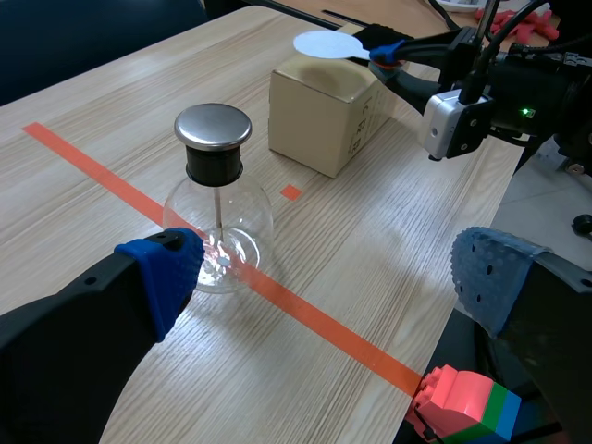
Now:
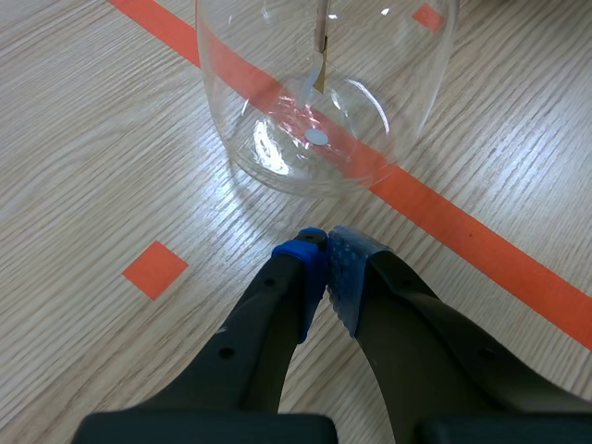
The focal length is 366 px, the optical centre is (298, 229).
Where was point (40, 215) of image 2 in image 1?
hidden
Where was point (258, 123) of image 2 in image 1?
hidden
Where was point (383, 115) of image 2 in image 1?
[259, 248]
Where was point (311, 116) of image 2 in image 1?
[221, 250]
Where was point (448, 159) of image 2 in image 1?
[291, 269]
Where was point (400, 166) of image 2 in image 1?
[266, 274]
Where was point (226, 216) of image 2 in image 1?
hidden
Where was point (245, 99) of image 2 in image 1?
hidden
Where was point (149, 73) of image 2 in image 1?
[130, 229]
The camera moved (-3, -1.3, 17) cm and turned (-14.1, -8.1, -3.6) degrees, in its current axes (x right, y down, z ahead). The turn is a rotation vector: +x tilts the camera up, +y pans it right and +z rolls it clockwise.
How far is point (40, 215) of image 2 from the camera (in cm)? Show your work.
Match in image 1: hidden, so can't triangulate
Depth ≈ 16.5 cm
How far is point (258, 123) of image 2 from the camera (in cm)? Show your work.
Match in image 1: hidden, so can't triangulate
Depth ≈ 18.4 cm
